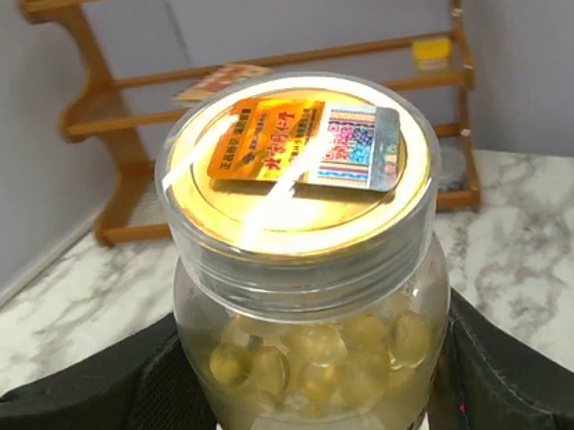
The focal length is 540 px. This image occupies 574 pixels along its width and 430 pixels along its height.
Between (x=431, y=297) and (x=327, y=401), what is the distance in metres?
0.024

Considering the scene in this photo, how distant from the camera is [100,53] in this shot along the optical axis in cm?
75.9

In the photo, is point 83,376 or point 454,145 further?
point 454,145

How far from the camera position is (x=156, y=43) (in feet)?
2.949

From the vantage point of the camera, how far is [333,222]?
64 mm

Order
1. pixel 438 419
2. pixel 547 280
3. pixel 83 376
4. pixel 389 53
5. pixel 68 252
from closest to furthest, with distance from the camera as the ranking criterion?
pixel 83 376 < pixel 438 419 < pixel 547 280 < pixel 389 53 < pixel 68 252

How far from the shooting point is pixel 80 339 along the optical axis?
618 mm

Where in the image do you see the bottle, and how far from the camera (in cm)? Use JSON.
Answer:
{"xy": [307, 302], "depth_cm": 6.9}

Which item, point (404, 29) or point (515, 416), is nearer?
point (515, 416)

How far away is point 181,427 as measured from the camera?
3.93 inches

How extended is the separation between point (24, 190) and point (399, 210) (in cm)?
76.0

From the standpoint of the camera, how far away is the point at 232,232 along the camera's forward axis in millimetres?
65

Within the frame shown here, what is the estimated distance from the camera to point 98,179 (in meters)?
0.835

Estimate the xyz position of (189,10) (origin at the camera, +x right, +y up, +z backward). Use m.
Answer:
(-0.152, 0.327, -0.892)

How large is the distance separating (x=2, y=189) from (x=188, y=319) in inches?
27.79

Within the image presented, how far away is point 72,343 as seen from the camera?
615mm

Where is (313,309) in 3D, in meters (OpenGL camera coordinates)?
(0.004, -0.012, -0.070)

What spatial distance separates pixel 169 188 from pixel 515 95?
733 millimetres
